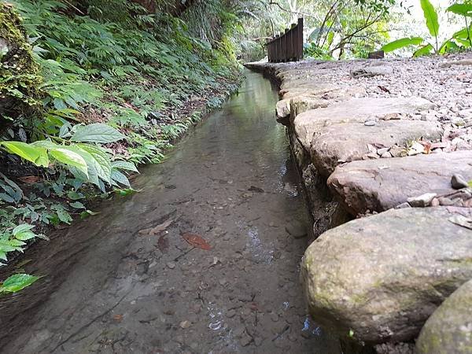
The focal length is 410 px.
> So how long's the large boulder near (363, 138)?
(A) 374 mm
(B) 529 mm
A
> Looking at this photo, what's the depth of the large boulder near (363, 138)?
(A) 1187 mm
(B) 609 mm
A
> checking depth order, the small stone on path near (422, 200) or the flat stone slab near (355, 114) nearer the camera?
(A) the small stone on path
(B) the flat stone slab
A
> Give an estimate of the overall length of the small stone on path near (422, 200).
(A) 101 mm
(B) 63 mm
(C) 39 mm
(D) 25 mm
B
